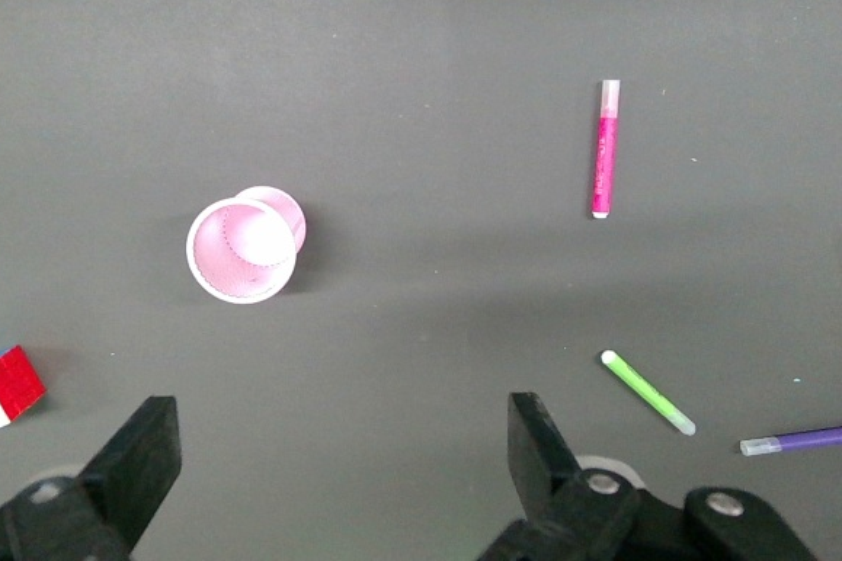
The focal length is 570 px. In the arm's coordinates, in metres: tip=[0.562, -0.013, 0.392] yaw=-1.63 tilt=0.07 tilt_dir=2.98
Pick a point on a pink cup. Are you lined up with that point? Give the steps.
Pink cup: at (246, 240)
Going straight down, the gripper lands at: (373, 218)
Offset right in the image ≈ -0.125 m
Offset up in the image ≈ -0.017 m
Image right, in the arm's axes = (cos(yaw), sin(yaw)) = (cos(-1.63), sin(-1.63)) = (-0.059, -0.998)
Image up, in the arm's axes = (-sin(yaw), cos(yaw)) = (0.998, -0.059)
Move = offset right × image right + offset up × image up = -0.125 × (-0.059, -0.998) + (-0.017) × (0.998, -0.059) = (-0.010, 0.126) m
Target = tip + move = (0.562, -0.013) + (-0.010, 0.126) = (0.552, 0.113) m
Length of the move = √((-0.010)² + 0.126²) = 0.126 m
Lined up (within 0.02 m)? 0.126 ≥ 0.02, so no
